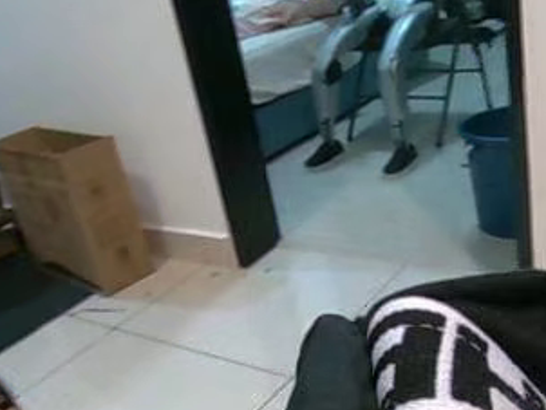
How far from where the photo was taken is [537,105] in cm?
128.1

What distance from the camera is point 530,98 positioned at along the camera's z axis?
128.4 centimetres

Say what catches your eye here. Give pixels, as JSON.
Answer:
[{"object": "cardboard box", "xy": [75, 203]}]

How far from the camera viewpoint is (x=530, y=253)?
1.403 meters

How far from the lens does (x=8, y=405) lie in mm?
901

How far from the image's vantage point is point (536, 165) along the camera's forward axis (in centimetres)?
132.7

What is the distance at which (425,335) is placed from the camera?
0.088 meters
